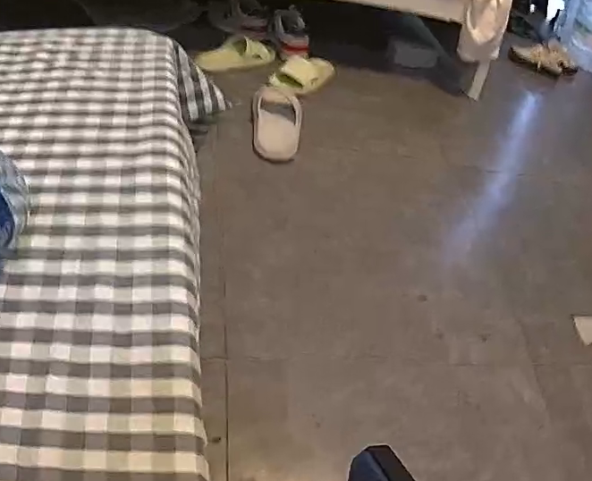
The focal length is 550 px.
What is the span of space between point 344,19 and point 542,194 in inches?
35.19

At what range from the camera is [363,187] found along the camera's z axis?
4.158ft

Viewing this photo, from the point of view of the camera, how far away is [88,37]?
495 mm

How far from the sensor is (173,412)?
0.791 ft

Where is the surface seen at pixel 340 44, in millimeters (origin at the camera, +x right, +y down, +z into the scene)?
(174, -659, 1792)

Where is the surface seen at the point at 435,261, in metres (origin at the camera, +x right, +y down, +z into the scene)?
(0.295, 0.039, 1.140)

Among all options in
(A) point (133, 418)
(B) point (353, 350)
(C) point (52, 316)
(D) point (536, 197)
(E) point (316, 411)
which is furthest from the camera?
(D) point (536, 197)

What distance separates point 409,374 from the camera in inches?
36.66

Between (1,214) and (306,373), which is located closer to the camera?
(1,214)

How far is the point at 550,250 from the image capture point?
126.2cm

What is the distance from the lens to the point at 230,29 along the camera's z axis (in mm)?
1615

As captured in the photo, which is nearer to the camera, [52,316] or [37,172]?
[52,316]

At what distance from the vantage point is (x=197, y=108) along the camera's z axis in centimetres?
53.4

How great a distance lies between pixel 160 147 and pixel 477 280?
0.905 m

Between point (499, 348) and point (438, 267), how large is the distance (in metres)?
0.213

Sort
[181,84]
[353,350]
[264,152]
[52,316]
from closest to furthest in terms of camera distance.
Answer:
[52,316] → [181,84] → [353,350] → [264,152]

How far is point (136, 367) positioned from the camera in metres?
0.254

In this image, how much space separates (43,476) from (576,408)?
3.369 feet

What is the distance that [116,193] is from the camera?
33.6 cm

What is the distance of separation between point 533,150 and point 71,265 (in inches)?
62.80

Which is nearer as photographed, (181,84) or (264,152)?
(181,84)

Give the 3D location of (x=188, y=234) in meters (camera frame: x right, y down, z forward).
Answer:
(-0.065, -0.004, 0.328)

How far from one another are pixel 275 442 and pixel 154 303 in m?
0.584
